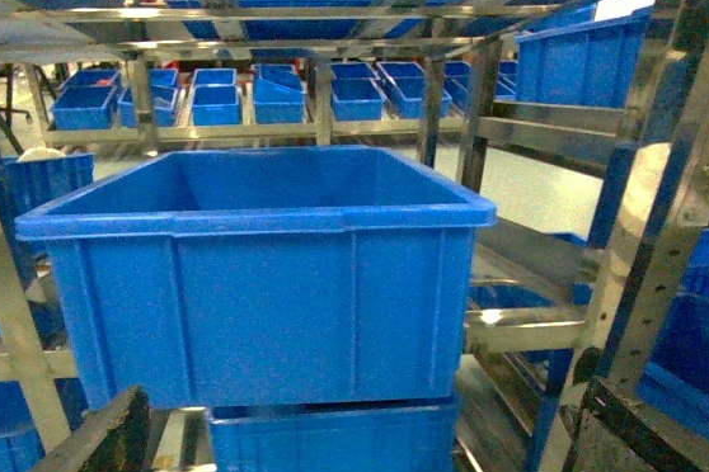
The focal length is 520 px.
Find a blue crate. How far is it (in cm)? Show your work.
Location: (266, 270)
Opposite edges: (57, 285), (469, 269)
Apparent size = sqrt((469 - 57)^2 + (285 - 269)^2) = 412 px
Actual size ≈ 31.3 cm
Distance = focal length * actual size / apparent size = 520 * 31.3 / 412 = 39.5 cm
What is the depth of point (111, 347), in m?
0.405
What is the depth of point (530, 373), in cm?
108.1
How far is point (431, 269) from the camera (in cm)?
39.2
